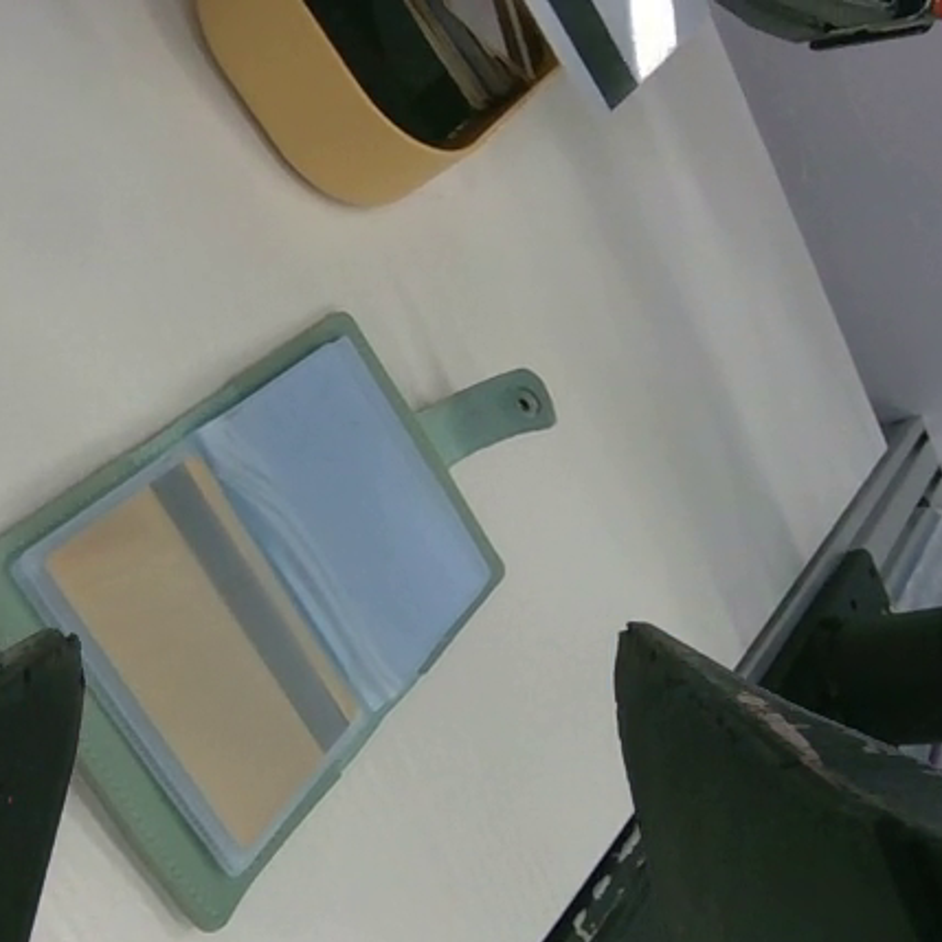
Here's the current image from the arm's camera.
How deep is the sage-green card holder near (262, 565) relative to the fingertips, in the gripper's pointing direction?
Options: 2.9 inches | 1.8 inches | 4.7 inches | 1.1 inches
2.9 inches
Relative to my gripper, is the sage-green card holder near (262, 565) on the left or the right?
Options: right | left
left
